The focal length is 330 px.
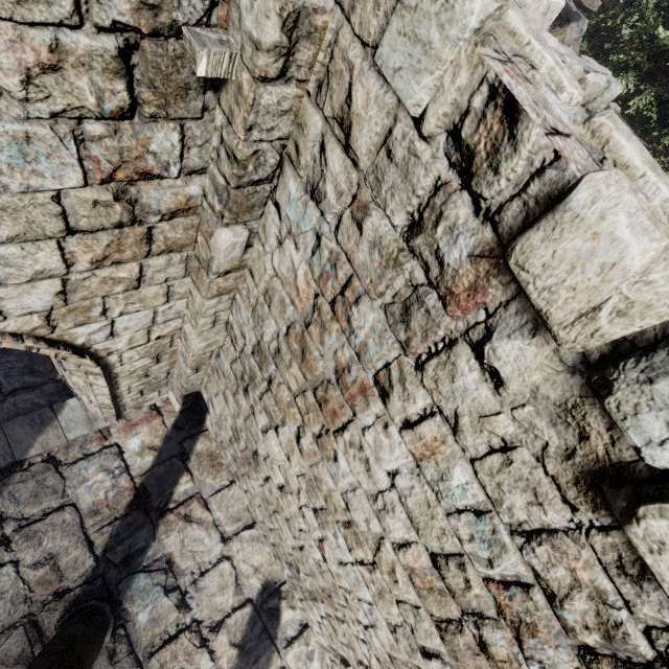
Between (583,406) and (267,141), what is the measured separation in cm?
223

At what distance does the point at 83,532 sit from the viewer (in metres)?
5.29

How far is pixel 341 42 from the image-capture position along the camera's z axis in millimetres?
1697

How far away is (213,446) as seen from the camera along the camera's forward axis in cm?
655

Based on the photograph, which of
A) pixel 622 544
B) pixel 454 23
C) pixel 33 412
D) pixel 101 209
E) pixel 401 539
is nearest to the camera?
pixel 454 23

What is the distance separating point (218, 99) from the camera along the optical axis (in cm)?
208

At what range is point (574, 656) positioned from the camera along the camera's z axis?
1.69 meters

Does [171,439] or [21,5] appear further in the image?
[171,439]

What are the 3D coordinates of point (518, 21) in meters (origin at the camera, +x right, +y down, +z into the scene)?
(0.82, -1.40, 1.49)

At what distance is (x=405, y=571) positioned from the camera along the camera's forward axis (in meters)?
2.72

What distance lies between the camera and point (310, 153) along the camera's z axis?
2.11 metres

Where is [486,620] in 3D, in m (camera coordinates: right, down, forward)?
(0.98, 1.84, 2.15)

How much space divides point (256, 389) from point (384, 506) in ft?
6.61

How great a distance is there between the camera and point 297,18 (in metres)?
1.62

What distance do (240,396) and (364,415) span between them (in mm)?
2493

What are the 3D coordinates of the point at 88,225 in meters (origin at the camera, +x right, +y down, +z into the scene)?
(-1.72, -0.76, 2.34)

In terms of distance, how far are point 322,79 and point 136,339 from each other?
11.4 feet

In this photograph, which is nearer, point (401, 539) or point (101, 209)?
point (101, 209)

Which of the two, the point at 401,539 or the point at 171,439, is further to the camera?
the point at 171,439

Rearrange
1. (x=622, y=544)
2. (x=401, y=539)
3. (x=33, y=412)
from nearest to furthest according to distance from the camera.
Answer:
(x=622, y=544) → (x=401, y=539) → (x=33, y=412)

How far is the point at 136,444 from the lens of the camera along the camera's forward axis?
20.0 ft

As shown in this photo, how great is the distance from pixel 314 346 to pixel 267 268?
84cm

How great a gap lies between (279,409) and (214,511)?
3.82 meters
